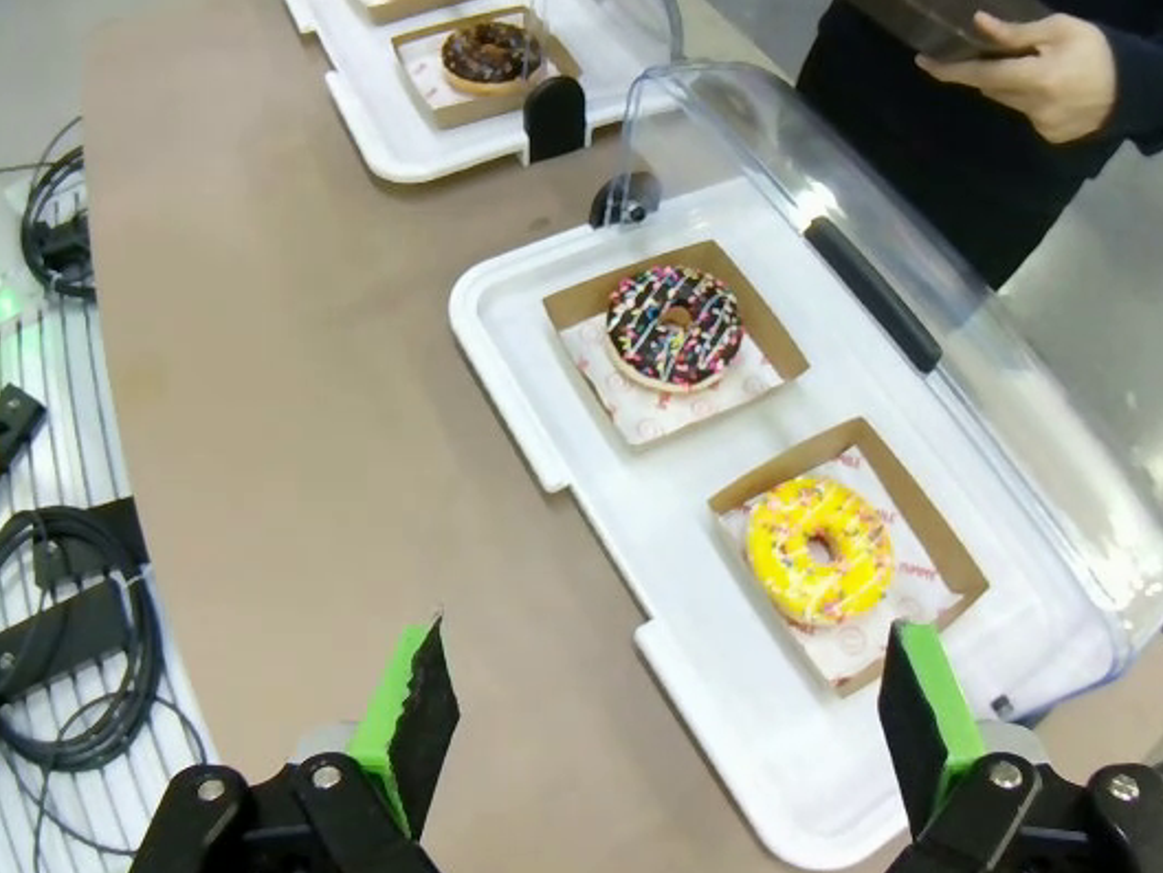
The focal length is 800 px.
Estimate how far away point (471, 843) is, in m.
0.386
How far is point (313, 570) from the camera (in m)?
0.452
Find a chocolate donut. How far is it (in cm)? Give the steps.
Pixel: (671, 322)
Edges: (607, 328), (741, 328)
Size in the image = 741 - 607 = 134 px
Physical size ≈ 9.0 cm
Distance from the camera = focal length × physical size / size in the image = 800 × 9.0 / 134 = 53.7 cm
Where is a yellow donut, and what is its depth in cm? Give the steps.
Pixel: (803, 513)
Edges: (789, 482), (850, 616)
Size in the image = √((850 - 789)² + (616 - 482)²) = 147 px
Physical size ≈ 8.9 cm
Distance from the camera = focal length × physical size / size in the image = 800 × 8.9 / 147 = 48.4 cm
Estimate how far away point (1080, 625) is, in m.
0.476
